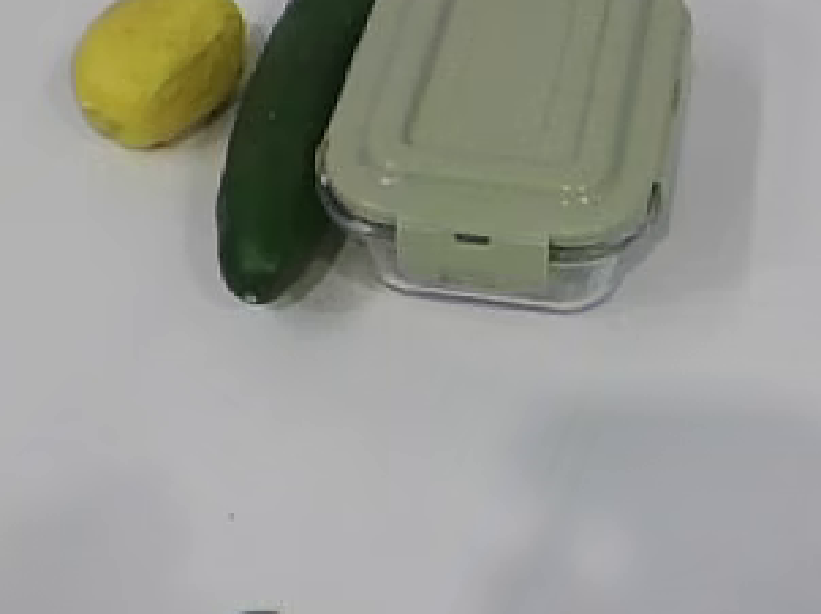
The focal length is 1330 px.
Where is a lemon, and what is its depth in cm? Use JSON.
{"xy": [159, 61], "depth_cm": 45.3}
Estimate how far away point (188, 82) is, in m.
0.462
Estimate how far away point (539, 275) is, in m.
0.408
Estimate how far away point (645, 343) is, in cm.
43.4
